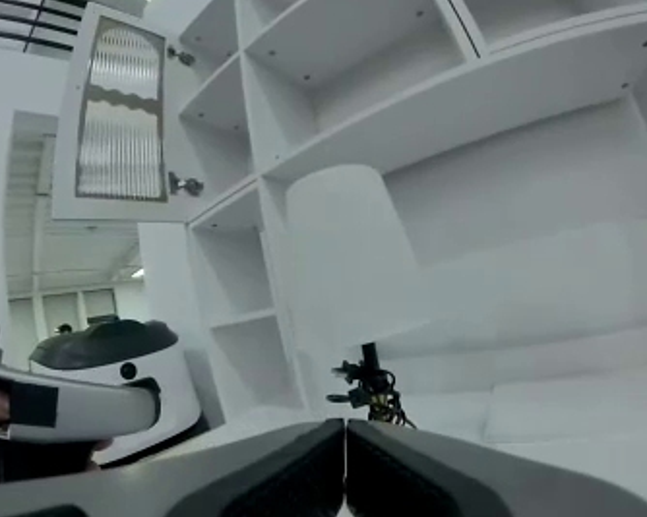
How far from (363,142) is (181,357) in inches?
33.89

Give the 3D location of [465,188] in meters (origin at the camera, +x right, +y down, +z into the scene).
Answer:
(0.249, -0.127, 0.481)

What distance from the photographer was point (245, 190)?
55.4 centimetres

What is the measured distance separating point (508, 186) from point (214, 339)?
0.672 metres

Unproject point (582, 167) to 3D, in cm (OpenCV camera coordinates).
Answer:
(40.8, -15.6, 36.5)

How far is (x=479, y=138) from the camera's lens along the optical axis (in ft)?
1.494

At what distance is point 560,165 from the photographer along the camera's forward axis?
0.385 meters

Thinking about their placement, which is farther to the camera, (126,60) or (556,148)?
(126,60)

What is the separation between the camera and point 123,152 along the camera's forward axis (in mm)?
573

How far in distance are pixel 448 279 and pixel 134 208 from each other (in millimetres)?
649

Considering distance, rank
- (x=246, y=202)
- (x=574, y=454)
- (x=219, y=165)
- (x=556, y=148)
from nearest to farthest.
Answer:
(x=574, y=454)
(x=556, y=148)
(x=246, y=202)
(x=219, y=165)

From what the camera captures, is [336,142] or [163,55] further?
[163,55]

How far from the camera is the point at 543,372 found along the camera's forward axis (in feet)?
1.304

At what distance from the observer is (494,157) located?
17.63 inches

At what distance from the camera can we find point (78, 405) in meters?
0.108

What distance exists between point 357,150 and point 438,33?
329mm

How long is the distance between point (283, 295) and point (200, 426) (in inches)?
27.20

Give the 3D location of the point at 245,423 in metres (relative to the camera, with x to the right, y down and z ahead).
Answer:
(-0.179, 0.361, 0.581)

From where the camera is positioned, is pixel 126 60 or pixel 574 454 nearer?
pixel 574 454

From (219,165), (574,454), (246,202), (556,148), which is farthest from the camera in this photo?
(219,165)

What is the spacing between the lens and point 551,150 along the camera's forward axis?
392 mm

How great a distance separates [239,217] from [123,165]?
284 mm

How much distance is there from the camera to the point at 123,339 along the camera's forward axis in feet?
2.437
